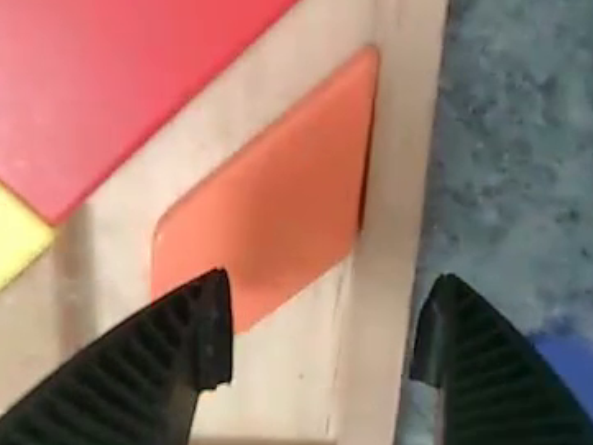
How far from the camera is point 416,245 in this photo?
0.451ft

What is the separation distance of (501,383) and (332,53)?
0.06 m

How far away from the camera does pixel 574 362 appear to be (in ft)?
0.48

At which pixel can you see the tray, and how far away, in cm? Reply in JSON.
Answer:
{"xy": [409, 112], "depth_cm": 12.7}

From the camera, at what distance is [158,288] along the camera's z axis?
0.14 metres

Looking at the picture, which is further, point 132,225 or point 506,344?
point 132,225

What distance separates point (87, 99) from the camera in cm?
12.5

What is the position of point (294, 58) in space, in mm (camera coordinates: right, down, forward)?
(0, -28, 126)

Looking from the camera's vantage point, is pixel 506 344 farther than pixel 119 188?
No

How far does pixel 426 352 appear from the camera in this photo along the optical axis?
0.377 ft

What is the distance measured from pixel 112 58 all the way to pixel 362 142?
0.147 ft

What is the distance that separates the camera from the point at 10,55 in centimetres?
12.1

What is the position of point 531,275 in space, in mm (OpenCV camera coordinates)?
(44, 10, 145)

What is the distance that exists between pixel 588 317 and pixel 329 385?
0.05 meters

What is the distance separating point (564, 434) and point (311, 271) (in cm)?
5.8

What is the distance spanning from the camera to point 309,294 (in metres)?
0.14

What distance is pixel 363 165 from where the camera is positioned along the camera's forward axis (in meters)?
0.13
